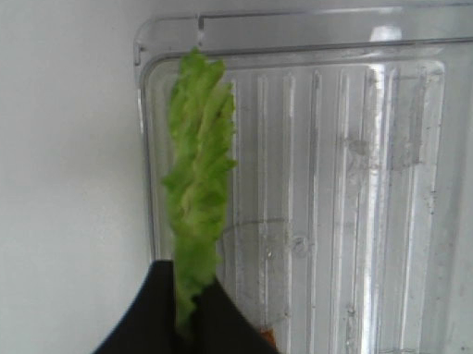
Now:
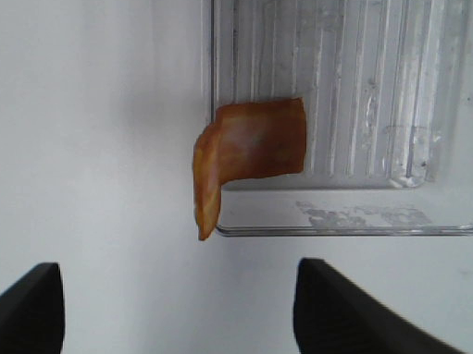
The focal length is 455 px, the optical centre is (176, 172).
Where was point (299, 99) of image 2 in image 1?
[269, 332]
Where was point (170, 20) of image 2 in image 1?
[114, 254]
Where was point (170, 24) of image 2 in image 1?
[114, 258]
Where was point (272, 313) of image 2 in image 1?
out of view
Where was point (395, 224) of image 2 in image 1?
out of view
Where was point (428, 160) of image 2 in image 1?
out of view
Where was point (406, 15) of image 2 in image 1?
[385, 238]
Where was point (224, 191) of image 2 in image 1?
out of view
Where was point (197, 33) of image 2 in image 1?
[147, 266]
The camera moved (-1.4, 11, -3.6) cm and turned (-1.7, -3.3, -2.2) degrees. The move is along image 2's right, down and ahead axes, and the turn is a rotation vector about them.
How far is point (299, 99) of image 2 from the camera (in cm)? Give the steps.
Match in image 1: (269, 332)
Lens distortion: small
With the camera's turn undone = (269, 332) rotated by (1.7, 3.3, 2.2) degrees = (290, 323)
Parallax in y = 323 - 99 = 224 px
Pixels from centre = 323 - 172 = 151 px
Depth = (focal length * move down - pixels from centre * move ahead) / parallax = (455 * 11 - 151 * (-3.6)) / 224 = (5005 - (-543.6)) / 224 = 5548.6 / 224 = 24.8 cm
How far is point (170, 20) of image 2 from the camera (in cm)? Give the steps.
Match in image 1: (114, 254)
Lens distortion: small
With the camera's turn undone = (114, 254) rotated by (1.7, 3.3, 2.2) degrees = (138, 238)
Parallax in y = 238 - 20 = 218 px
Pixels from centre = 238 - 172 = 66 px
Depth = (focal length * move down - pixels from centre * move ahead) / parallax = (455 * 11 - 66 * (-3.6)) / 218 = (5005 - (-237.6)) / 218 = 5242.6 / 218 = 24.0 cm
